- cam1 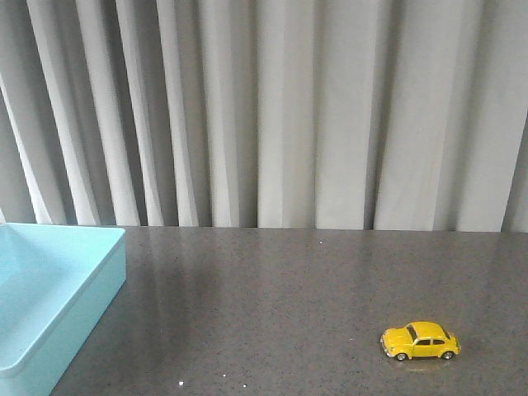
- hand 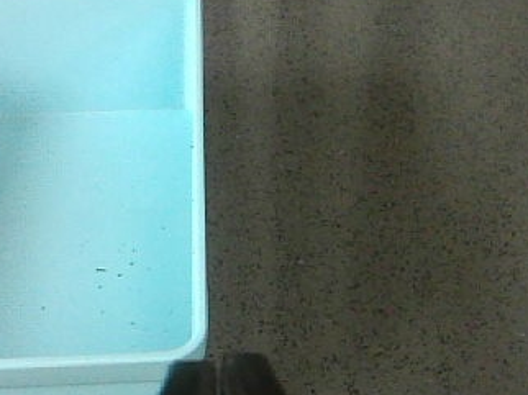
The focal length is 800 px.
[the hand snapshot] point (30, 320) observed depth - 17 inches
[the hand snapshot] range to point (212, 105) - 23 inches
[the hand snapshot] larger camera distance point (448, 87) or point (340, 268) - point (448, 87)
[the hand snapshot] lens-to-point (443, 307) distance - 17 inches
